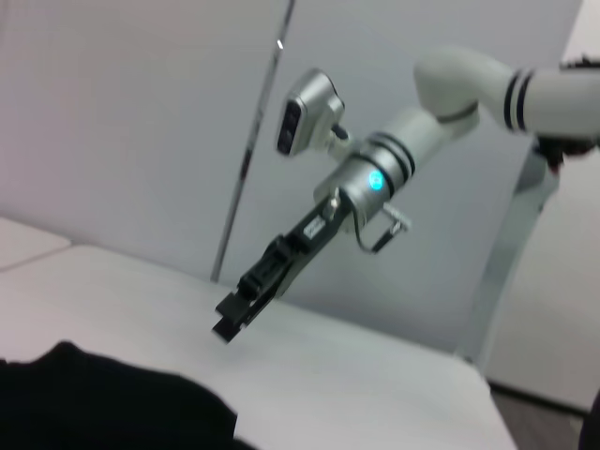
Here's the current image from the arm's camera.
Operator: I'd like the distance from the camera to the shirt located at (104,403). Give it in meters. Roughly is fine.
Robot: 0.43 m or so.
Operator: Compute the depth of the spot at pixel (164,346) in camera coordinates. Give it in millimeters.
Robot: That's 573 mm.
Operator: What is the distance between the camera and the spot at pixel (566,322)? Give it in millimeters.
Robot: It's 2663 mm away.
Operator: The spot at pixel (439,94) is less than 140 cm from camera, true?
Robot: Yes
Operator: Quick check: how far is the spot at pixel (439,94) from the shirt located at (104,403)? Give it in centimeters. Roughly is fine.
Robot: roughly 40 cm
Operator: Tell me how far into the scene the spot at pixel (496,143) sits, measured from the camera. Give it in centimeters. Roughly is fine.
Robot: Somewhere near 76 cm.
